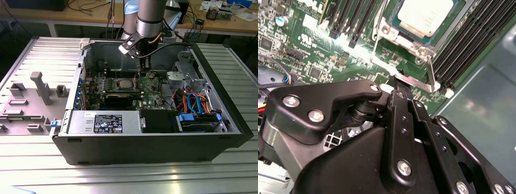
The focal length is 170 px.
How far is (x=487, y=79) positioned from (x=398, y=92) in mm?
113

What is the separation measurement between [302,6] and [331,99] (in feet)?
0.447

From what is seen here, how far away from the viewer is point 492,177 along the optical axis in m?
0.087

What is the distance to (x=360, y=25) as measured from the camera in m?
0.175

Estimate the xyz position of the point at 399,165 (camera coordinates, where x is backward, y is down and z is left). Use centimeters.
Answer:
(-6.4, 2.5, -0.5)

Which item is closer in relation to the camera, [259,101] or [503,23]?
[503,23]

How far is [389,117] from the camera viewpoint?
9.5 cm

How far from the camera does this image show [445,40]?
0.608 ft

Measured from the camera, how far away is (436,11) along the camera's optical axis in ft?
0.536

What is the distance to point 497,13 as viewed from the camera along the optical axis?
0.558ft

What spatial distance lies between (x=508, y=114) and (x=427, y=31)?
0.106 meters

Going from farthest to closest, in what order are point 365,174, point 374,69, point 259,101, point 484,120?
point 259,101, point 374,69, point 484,120, point 365,174

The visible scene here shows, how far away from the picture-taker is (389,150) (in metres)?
0.070

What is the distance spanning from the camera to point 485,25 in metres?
0.176

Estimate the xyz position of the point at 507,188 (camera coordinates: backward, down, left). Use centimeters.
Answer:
(-8.5, 4.5, -5.9)

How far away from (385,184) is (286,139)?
0.134 feet

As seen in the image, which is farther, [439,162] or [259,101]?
[259,101]

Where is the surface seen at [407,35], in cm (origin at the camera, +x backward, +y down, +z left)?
(-17.9, -6.5, -2.1)

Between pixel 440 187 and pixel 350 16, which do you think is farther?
pixel 350 16

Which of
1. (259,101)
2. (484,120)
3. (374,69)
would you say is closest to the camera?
(484,120)

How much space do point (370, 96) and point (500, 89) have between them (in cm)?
13.1

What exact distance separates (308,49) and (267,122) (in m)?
0.144

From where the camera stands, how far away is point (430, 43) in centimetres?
18.6
